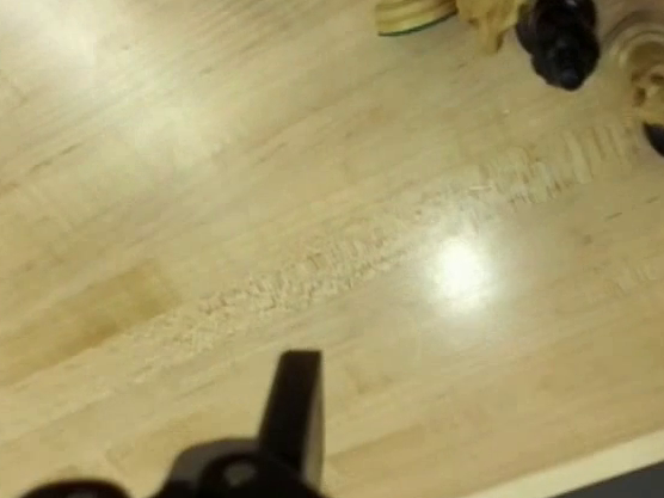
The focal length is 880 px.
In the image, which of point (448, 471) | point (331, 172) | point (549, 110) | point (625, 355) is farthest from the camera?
point (448, 471)

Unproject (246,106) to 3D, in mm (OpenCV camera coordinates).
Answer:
(-32, -53, 337)

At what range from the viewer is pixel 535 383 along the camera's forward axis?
38.5cm

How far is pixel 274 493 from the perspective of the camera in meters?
0.109

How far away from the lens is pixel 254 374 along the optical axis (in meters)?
0.400

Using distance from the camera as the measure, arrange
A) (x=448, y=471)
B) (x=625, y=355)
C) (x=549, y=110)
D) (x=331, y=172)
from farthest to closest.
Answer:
(x=448, y=471), (x=625, y=355), (x=331, y=172), (x=549, y=110)

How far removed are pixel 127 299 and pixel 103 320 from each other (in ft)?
0.058

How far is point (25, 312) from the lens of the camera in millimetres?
401

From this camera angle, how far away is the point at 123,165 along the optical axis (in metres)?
0.357

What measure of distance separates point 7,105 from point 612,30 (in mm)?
228

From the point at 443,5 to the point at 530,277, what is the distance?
0.123 meters

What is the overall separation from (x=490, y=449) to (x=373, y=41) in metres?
0.202

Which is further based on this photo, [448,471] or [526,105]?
[448,471]

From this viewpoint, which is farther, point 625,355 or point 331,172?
point 625,355

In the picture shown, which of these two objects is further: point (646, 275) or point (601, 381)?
point (601, 381)

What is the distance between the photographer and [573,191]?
33.5 cm

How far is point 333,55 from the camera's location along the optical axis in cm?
32.2

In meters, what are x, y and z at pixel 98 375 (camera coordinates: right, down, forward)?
(-0.107, 0.059, 0.413)

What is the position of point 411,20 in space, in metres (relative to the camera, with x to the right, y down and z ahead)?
(0.027, -0.075, 0.291)

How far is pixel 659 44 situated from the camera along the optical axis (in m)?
0.291

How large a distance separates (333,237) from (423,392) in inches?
3.51

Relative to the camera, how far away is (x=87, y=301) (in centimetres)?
39.3

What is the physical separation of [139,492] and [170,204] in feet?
0.555
